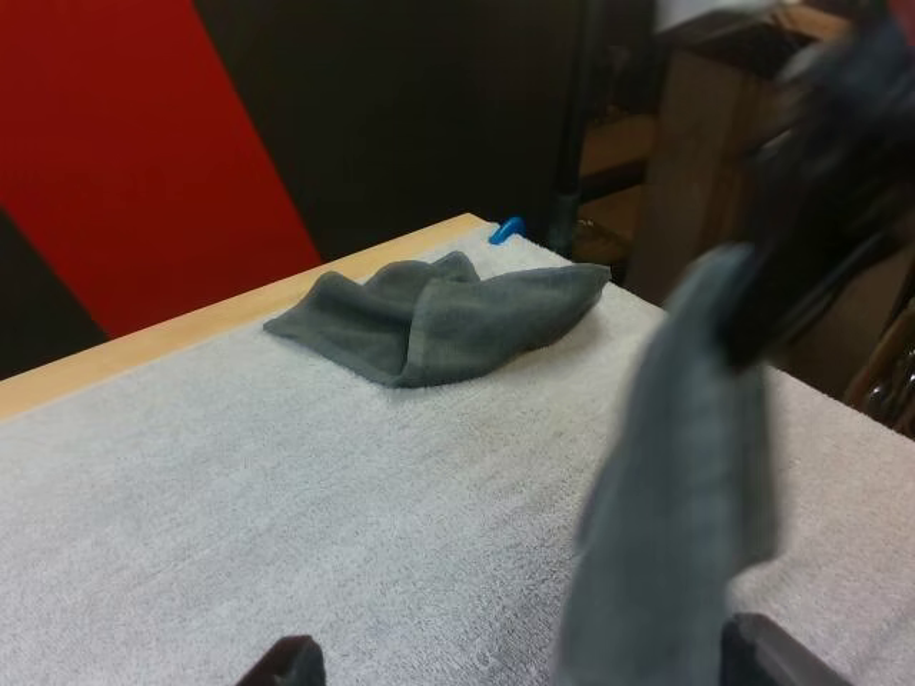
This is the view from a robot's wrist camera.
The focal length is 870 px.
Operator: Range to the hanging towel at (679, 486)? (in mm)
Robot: 299 mm.
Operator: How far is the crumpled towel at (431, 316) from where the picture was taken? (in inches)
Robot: 26.7 in.
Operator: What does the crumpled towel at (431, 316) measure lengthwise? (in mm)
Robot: 255 mm.
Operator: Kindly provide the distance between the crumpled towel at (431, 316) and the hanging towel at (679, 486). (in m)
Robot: 0.403 m.
